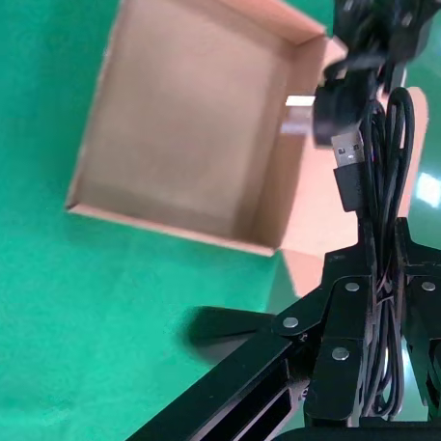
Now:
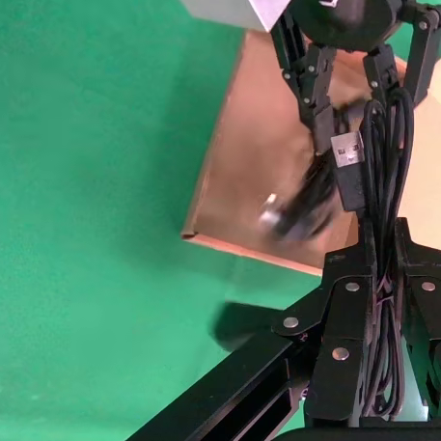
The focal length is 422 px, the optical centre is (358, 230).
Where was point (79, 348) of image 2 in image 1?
out of view
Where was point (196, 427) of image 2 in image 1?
on the gripper
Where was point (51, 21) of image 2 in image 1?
out of view
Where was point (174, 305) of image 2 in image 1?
[59, 286]
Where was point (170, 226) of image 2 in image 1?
[48, 202]
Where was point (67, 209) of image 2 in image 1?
out of view
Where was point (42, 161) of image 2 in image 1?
out of view
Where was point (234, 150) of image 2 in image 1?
[121, 118]
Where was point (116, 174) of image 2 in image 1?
out of view
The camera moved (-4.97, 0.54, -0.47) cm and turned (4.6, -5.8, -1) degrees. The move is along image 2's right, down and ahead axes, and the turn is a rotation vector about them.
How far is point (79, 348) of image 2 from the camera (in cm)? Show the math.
In image 1: out of view, so can't triangulate
Estimated depth ≈ 32.5 cm
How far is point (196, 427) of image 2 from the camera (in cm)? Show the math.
In image 1: it moves with the camera, so can't triangulate
Estimated depth ≈ 7.3 cm
